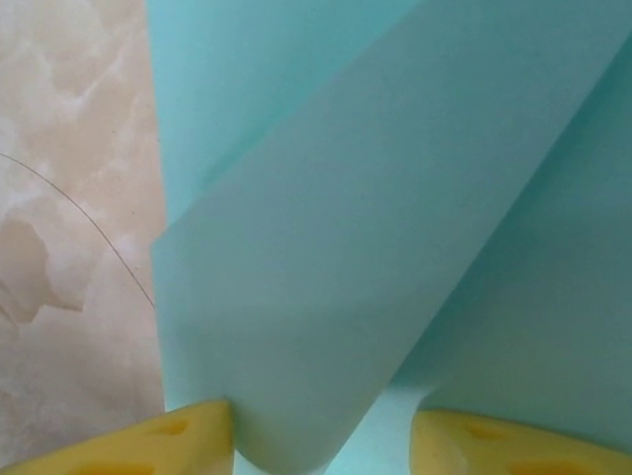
The camera is separated from point (193, 435) by 3.0 inches.
The camera is separated from point (245, 463) by 4.3 inches.
The camera is separated from point (352, 149) by 2.9 inches.
